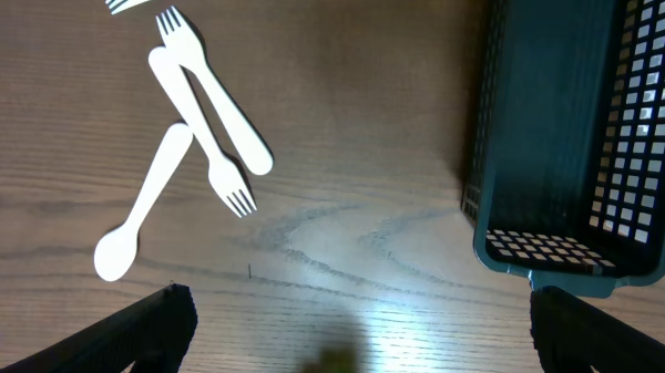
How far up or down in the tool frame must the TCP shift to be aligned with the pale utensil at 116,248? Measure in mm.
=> down by 127
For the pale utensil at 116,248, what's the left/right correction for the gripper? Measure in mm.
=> left by 217
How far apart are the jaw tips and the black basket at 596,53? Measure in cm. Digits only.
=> 31.9
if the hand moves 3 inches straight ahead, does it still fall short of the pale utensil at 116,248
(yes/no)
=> yes
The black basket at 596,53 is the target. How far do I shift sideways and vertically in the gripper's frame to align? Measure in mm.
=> right by 201, then up by 34
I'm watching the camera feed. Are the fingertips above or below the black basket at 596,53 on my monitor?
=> below
